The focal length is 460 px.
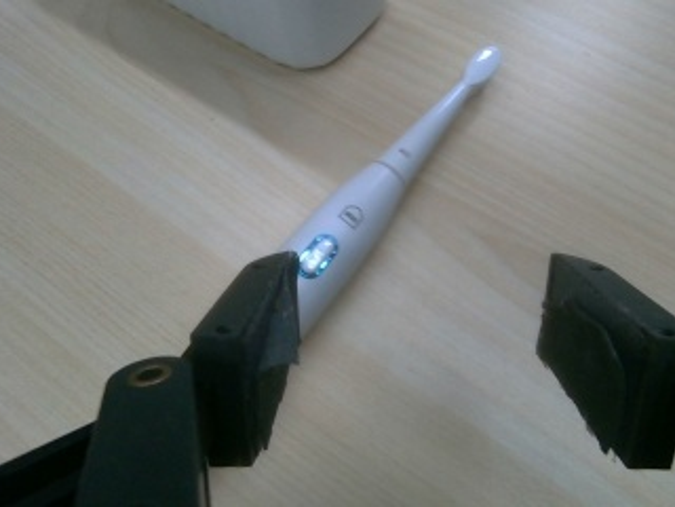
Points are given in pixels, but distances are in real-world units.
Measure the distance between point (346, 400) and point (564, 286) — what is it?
8.7cm

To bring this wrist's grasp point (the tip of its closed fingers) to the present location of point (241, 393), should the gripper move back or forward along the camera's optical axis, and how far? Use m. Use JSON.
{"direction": "back", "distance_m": 0.042}

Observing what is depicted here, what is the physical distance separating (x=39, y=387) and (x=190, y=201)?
0.081 meters

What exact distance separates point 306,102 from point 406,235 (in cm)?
7.6

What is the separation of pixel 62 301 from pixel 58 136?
0.244ft

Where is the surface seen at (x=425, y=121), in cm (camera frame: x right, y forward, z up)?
(3.4, 17.4, 5.1)

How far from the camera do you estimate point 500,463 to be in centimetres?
14.0

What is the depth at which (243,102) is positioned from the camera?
203 millimetres

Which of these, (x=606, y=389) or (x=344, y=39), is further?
(x=344, y=39)

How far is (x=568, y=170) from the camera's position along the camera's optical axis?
180mm

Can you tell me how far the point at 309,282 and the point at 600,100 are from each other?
0.506 ft

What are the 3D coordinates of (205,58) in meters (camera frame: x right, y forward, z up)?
(-0.059, 0.214, 0.089)

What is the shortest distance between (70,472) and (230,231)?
0.120 m

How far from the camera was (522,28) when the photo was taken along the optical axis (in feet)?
0.695

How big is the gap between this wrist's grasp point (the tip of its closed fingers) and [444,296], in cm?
5.6

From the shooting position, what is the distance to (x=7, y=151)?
200 millimetres

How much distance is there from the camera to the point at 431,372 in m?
0.153

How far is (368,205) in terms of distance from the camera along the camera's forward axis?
155 mm

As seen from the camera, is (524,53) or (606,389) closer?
(606,389)

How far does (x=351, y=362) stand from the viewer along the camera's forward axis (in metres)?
0.156

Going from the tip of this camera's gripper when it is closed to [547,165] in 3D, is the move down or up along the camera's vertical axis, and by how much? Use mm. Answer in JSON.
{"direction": "up", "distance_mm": 43}

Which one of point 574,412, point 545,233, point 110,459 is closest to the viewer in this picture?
point 110,459

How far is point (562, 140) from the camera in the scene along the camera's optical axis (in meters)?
0.186

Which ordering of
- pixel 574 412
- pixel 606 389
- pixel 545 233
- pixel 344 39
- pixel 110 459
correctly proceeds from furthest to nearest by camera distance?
pixel 344 39, pixel 545 233, pixel 574 412, pixel 606 389, pixel 110 459

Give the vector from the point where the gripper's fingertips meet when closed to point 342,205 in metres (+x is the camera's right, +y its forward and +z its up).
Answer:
(-0.017, 0.044, 0.022)

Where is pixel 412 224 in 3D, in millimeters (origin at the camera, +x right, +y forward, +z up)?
(29, 175, 11)
